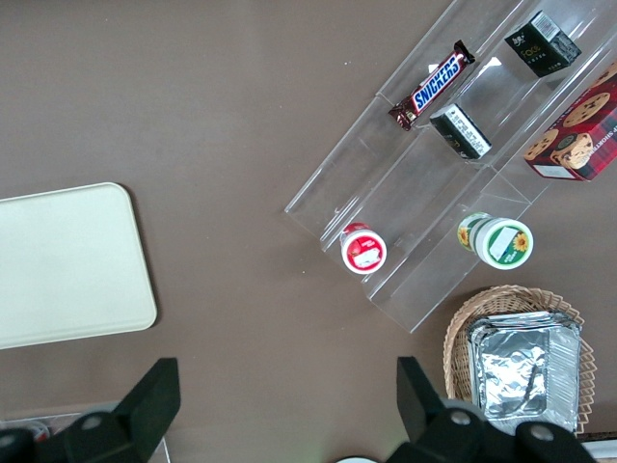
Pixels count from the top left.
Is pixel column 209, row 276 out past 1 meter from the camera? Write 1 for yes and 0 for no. 0
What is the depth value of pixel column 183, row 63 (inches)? 22.8 inches
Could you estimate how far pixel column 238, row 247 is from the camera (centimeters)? 63.2 centimeters
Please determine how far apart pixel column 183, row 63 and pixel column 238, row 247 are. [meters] 0.294 meters
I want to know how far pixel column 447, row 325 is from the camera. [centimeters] 65.3 centimeters
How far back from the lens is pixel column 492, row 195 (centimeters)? 57.4 centimeters
